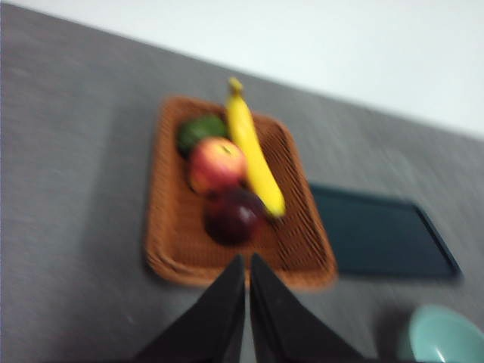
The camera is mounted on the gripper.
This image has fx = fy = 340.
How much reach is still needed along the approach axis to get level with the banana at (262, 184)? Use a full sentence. Counting only the direction the gripper points, the banana is ahead of the jaw tips by 297 mm.
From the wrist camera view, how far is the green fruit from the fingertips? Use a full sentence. From the fingertips, the distance to the green fruit comes to 351 mm.
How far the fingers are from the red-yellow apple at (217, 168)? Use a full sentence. The straight-line distance between the gripper tips and the red-yellow apple at (217, 168) is 278 mm.
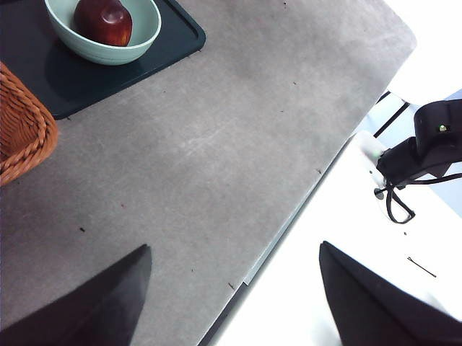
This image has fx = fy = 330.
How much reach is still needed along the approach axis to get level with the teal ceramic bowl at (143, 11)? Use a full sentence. Counting only the direction the gripper points, the teal ceramic bowl is ahead of the jaw tips by 340 mm.
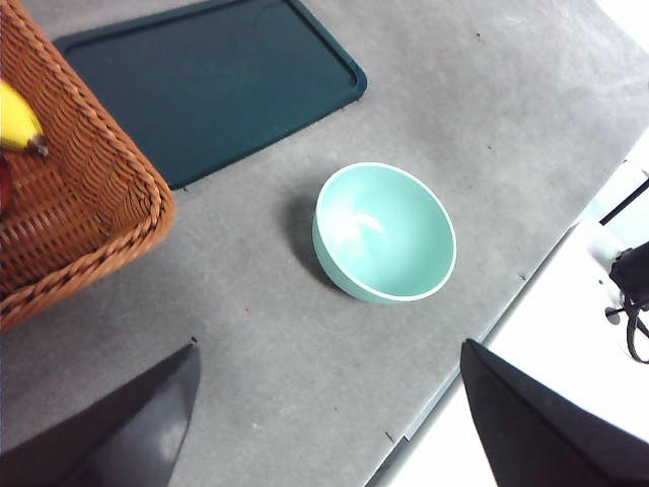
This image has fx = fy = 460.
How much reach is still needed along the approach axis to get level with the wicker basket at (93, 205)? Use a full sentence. Counting only the direction the gripper points, the wicker basket is ahead of the jaw tips by 206 mm.
